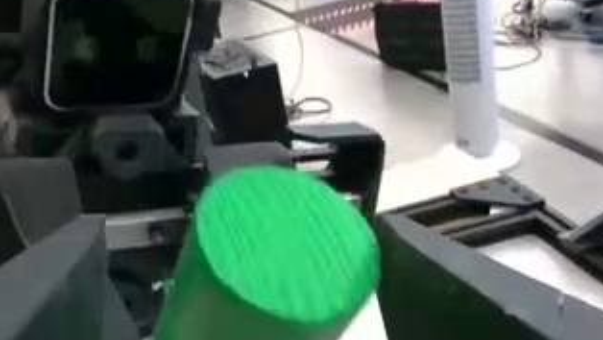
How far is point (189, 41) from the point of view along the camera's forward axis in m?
0.191

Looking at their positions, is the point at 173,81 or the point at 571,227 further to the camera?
the point at 571,227

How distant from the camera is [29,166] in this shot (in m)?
0.153

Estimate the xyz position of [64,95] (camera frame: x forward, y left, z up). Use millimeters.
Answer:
(183, 73, 23)

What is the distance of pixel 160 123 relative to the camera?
204 mm

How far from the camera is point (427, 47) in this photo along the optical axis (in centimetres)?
354.0

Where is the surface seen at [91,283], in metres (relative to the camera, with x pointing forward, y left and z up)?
(0.086, 0.030, -0.016)

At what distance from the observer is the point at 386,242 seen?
0.107m

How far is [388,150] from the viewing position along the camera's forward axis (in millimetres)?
2818

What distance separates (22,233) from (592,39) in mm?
3918

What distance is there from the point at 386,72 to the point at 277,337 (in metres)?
3.805

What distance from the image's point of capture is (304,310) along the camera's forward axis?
0.304ft

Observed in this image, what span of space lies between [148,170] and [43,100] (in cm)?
4.0

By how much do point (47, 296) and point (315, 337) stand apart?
0.138 ft

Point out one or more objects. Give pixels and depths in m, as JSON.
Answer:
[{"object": "white tower fan", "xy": [467, 37], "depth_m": 2.501}]

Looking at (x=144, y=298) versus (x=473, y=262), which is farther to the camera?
(x=144, y=298)

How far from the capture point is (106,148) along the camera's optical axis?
0.185m

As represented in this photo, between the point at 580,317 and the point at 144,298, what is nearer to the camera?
the point at 580,317
